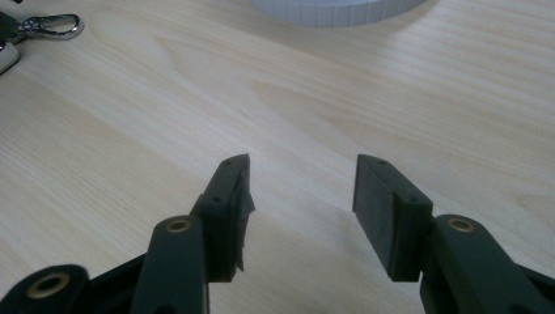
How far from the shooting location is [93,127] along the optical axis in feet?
0.568

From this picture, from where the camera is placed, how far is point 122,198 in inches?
5.92

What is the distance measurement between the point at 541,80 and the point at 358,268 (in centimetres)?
13.5

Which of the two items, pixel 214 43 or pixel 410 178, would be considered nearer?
pixel 410 178

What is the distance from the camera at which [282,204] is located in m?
0.137

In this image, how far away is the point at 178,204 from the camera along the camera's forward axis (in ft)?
0.473

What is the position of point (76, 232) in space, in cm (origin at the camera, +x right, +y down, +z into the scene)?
(-10.3, 3.9, 14.5)

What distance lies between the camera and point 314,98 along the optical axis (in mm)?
160

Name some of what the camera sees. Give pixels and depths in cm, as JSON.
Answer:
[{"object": "carabiner", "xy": [53, 25], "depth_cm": 22.1}]

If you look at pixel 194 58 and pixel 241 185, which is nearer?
pixel 241 185

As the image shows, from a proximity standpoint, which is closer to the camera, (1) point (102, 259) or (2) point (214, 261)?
(2) point (214, 261)

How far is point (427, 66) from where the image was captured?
159 millimetres

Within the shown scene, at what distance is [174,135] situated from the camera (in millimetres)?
163

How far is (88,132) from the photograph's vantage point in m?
0.172

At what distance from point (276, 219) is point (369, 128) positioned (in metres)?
0.066

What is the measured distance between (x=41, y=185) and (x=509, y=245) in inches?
9.26

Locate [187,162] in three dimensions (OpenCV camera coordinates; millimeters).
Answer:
(-48, 3, 154)

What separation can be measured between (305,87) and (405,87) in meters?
0.054
